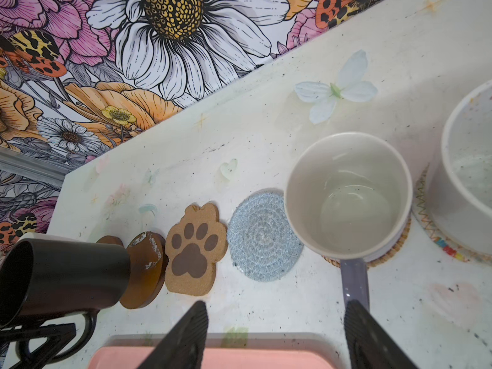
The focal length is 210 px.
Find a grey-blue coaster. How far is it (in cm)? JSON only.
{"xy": [264, 234], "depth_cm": 26.0}
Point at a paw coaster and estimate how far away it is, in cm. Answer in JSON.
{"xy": [195, 246], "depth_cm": 30.2}
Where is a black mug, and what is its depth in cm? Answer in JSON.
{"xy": [61, 279], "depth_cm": 22.2}
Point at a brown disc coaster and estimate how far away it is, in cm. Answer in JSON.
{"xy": [147, 272], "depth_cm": 32.1}
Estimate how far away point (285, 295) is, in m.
0.233
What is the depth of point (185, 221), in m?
0.327
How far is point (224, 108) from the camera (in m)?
0.383
